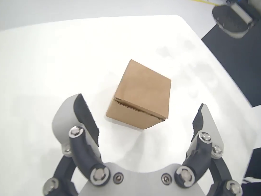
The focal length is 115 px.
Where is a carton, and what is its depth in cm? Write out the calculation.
Pixel: (141, 95)
Endpoints: (117, 87), (168, 110)
Apparent span = √((168 − 117)² + (110 − 87)²) = 56 px
Real span ≈ 8.0 cm
Depth = focal length × real span ÷ apparent span = 115 × 8.0 ÷ 56 = 16.4 cm
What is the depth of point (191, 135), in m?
0.282
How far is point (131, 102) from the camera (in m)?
0.149
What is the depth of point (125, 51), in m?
0.298
